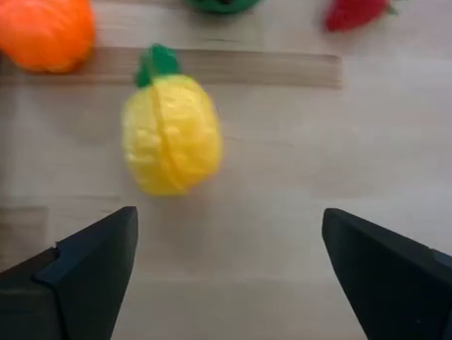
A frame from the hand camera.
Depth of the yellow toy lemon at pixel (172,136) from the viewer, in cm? about 14.4 cm
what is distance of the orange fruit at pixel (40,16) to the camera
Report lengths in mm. about 152 mm
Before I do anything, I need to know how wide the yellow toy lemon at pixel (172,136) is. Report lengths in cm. about 4.6 cm
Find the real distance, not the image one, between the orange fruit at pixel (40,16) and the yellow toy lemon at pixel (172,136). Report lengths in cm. about 8.7 cm
